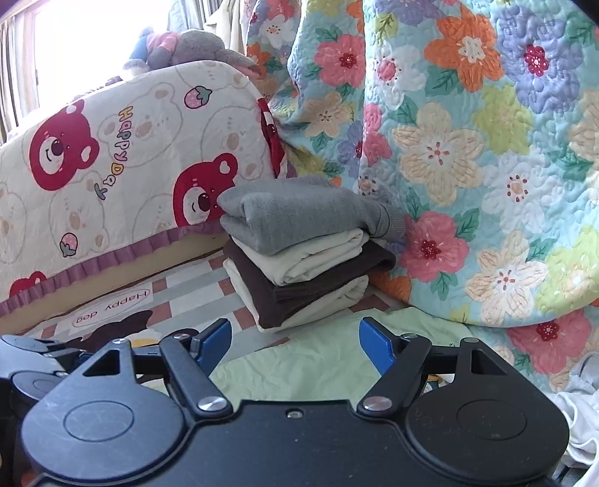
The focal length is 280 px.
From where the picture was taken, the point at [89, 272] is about 668 mm away.
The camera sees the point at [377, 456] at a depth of 42 mm.
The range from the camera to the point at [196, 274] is 735 mm.
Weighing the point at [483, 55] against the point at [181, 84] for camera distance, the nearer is the point at [483, 55].
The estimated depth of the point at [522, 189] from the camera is 321 mm.
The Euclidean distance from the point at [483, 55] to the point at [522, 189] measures 237 mm.
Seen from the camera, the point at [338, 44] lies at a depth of 545 mm.
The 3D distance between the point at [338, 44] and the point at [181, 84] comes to 428 mm.
